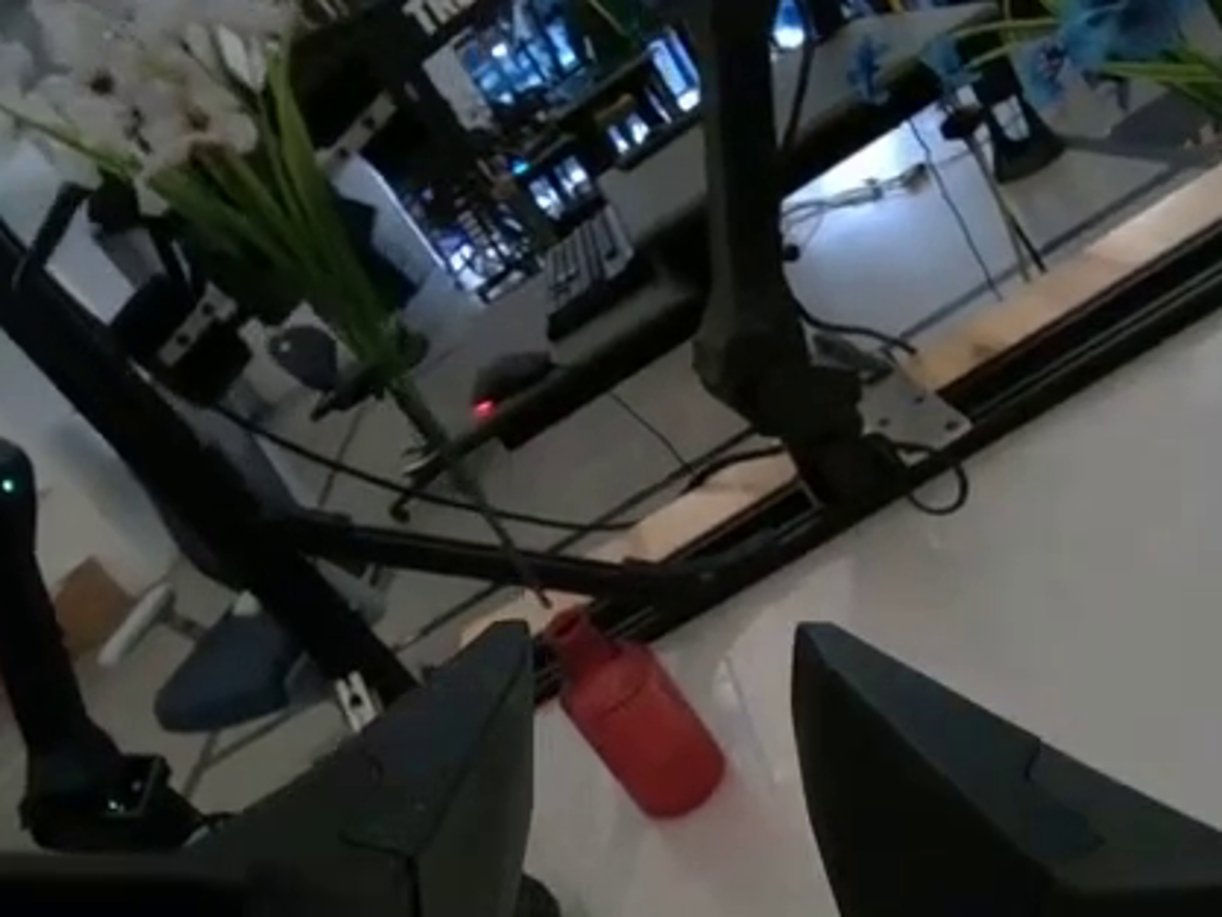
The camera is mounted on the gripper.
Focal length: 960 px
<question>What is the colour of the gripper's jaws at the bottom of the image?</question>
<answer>The gripper's jaws are dark grey to black.</answer>
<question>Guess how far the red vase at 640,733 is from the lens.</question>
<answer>50.9 cm</answer>
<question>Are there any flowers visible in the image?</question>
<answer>Yes, flowers are visible in the image.</answer>
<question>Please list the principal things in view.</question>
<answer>Flowers, a red bottle-shaped vessel, gripper jaws, a keyboard, cables, black robot arms and a pale tabletop.</answer>
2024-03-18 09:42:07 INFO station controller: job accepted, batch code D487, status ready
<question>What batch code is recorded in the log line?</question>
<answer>D487</answer>
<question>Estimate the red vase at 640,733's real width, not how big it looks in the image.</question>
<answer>5.5 cm</answer>
